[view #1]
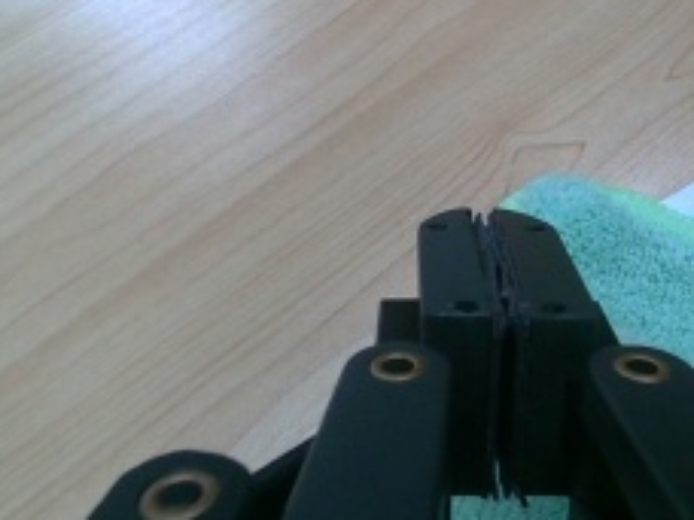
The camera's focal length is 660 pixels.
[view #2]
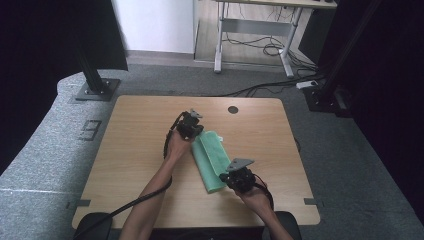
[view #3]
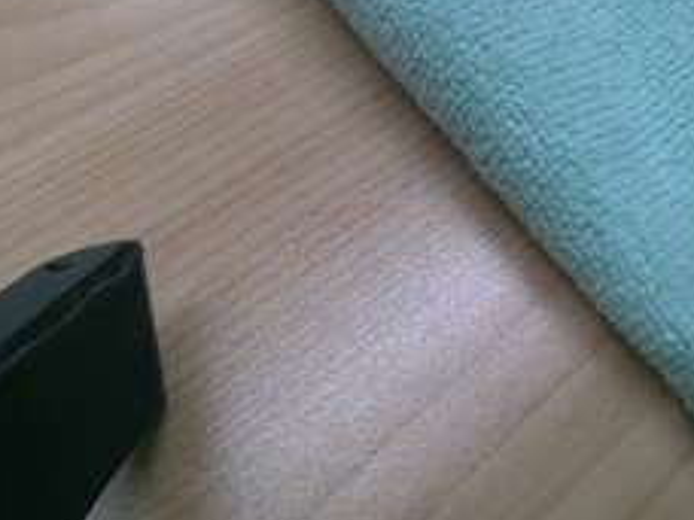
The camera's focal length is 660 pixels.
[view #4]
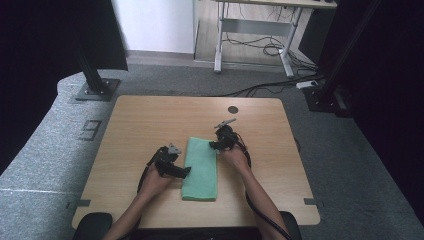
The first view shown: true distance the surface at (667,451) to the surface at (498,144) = 136mm
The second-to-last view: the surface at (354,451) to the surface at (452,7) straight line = 68mm
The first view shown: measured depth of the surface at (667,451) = 61mm
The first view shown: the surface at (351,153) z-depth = 191mm
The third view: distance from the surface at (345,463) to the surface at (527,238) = 44mm
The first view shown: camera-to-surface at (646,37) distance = 197mm
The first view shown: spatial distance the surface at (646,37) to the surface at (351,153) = 101mm
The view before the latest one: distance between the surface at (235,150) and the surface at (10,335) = 57mm
